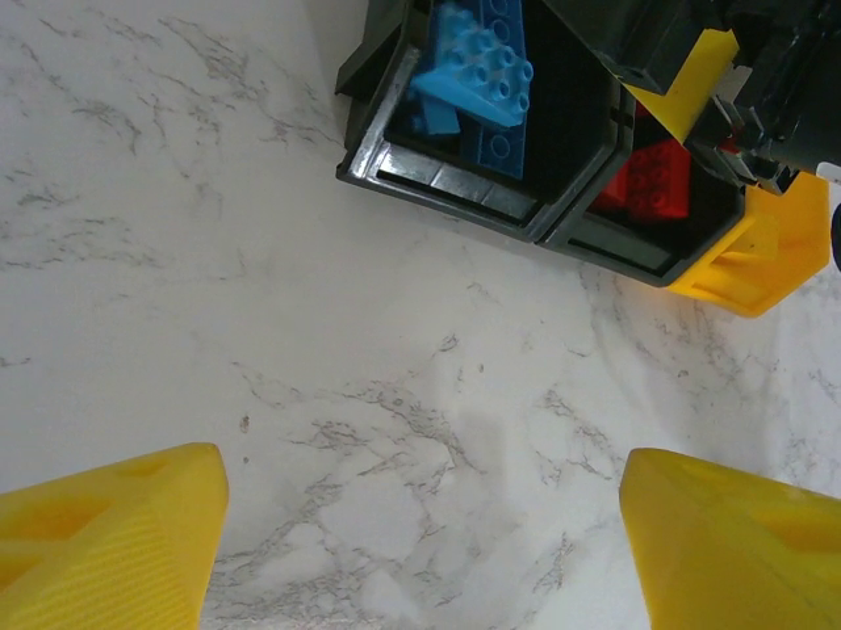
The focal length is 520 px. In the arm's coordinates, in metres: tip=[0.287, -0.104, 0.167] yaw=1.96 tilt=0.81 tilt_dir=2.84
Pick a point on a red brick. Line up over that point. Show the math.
Red brick: pixel (644, 177)
Going straight down, the gripper lands at: (229, 401)
Offset right in the picture ~ 0.245 m
Offset up in the picture ~ 0.137 m
Picture right, in the arm's axes = (cos(yaw), sin(yaw)) = (cos(1.96), sin(1.96)) = (-0.379, 0.925)
Picture up, in the arm's axes = (-sin(yaw), cos(yaw)) = (-0.925, -0.379)
Move = offset right * picture right + offset up * picture up = 0.245 * (-0.379, 0.925) + 0.137 * (-0.925, -0.379) = (-0.220, 0.175) m
New position = tip + move = (0.287, -0.104) + (-0.220, 0.175) = (0.067, 0.071) m
Length of the move = sqrt((-0.220)**2 + 0.175**2) = 0.281 m
Lined up to begin with (within 0.02 m)? 0.281 >= 0.02, so no
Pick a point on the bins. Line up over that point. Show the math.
Bins: pixel (434, 184)
Going straight down, the gripper lands at: (229, 401)
Offset right in the picture ~ 0.082 m
Offset up in the picture ~ 0.103 m
Picture right, in the arm's axes = (cos(yaw), sin(yaw)) = (cos(1.96), sin(1.96)) = (-0.379, 0.925)
Picture up, in the arm's axes = (-sin(yaw), cos(yaw)) = (-0.925, -0.379)
Move = offset right * picture right + offset up * picture up = 0.082 * (-0.379, 0.925) + 0.103 * (-0.925, -0.379) = (-0.126, 0.037) m
New position = tip + move = (0.287, -0.104) + (-0.126, 0.037) = (0.161, -0.067) m
Length of the move = sqrt((-0.126)**2 + 0.037**2) = 0.131 m
Lined up to begin with (within 0.02 m)? 0.131 >= 0.02, so no
